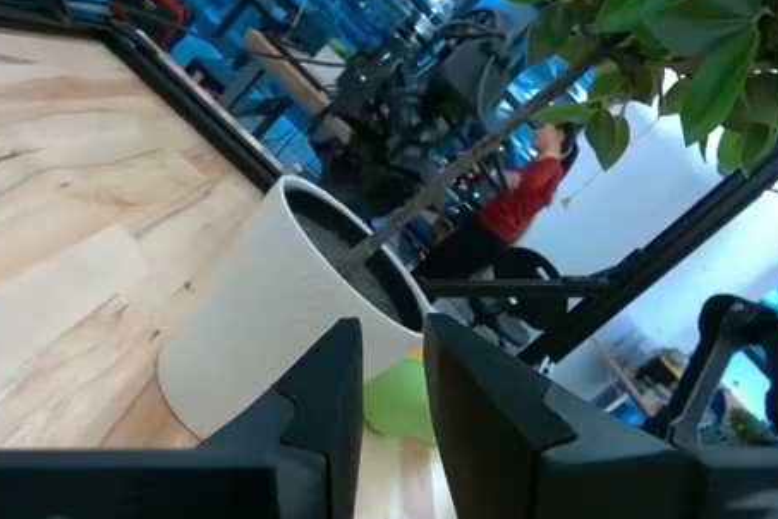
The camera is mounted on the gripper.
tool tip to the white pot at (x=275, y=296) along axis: 166 millimetres.
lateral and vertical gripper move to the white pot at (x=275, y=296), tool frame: Left: 44 millimetres, down: 70 millimetres.
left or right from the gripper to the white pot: Left.
